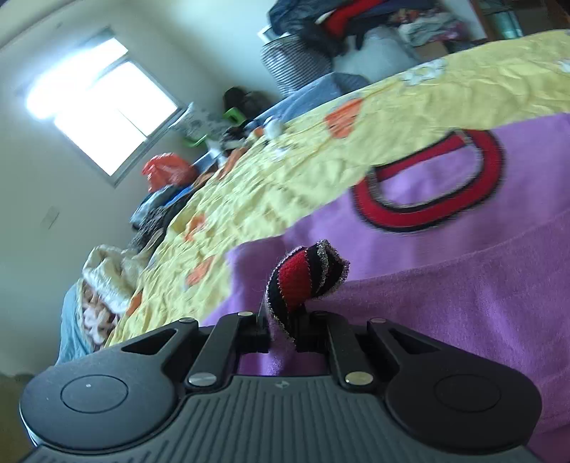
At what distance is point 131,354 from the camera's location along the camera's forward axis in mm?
61

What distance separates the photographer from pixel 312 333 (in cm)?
9.2

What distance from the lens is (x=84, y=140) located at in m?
1.715

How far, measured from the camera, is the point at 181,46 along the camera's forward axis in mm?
2298

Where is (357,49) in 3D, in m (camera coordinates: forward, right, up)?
(1.360, 0.490, 1.238)

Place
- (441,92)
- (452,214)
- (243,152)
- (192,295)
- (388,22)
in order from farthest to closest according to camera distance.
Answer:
(388,22) > (243,152) > (192,295) > (441,92) > (452,214)

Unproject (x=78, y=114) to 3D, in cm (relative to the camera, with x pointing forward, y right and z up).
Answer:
(165.4, -180.5, 111.0)

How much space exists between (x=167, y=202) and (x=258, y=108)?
67.11 inches

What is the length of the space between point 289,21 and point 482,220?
1987mm

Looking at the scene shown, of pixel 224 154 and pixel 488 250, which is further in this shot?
pixel 224 154

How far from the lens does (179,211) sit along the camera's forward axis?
84.8cm

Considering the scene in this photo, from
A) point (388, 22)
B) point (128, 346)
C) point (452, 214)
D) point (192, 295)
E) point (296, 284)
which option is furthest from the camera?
point (388, 22)

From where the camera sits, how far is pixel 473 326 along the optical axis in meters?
0.122

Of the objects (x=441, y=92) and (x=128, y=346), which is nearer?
(x=128, y=346)

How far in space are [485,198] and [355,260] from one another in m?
0.127

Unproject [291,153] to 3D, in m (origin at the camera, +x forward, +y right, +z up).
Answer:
(0.521, 0.020, 0.175)

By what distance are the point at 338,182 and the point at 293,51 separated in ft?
5.133

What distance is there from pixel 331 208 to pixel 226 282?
0.174 meters

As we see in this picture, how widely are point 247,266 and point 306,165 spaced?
23.2 centimetres

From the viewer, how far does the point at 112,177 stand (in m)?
1.879

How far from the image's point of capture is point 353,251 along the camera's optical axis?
238mm

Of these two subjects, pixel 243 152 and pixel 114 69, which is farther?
pixel 114 69

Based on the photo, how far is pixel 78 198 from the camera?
1672 mm
